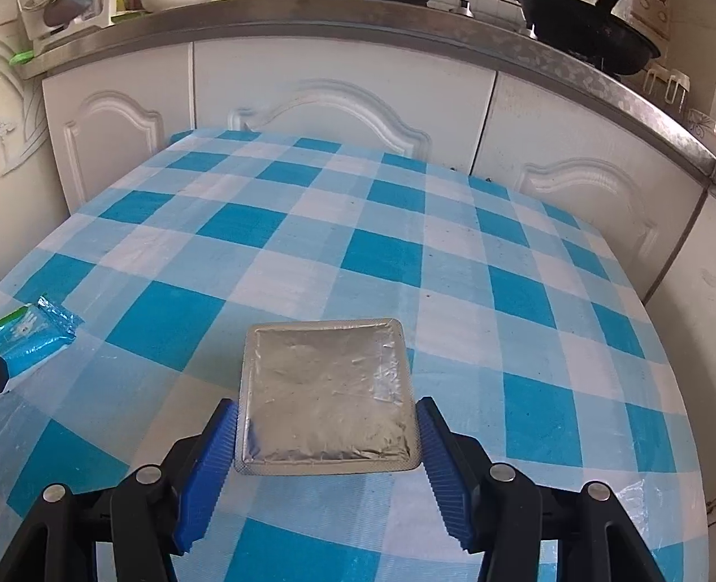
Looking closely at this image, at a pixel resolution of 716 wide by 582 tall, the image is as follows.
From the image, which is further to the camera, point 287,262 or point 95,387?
point 287,262

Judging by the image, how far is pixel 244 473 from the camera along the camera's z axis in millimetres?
99

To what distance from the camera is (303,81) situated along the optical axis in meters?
0.39

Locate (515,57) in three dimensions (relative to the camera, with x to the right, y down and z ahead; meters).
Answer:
(0.187, -0.274, 0.308)

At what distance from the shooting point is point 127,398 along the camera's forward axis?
13.6cm

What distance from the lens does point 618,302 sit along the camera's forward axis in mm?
282

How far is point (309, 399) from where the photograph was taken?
0.12m

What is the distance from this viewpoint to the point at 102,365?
14.4 cm

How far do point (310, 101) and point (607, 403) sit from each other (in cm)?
45.9

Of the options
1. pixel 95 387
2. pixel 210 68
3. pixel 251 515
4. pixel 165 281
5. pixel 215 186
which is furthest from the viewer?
pixel 210 68

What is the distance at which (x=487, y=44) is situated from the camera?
12.00 inches

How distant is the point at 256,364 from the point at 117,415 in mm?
81

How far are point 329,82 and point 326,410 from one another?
1.367 feet

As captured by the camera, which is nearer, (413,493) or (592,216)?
(413,493)

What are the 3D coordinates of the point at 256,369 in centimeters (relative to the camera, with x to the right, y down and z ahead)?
(-3.7, 2.9, 12.2)

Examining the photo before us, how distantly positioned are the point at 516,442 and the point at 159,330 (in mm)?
203

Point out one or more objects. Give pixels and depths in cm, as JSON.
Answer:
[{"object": "foil pack", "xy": [326, 396], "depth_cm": 11.6}]

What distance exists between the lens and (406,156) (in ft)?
1.45
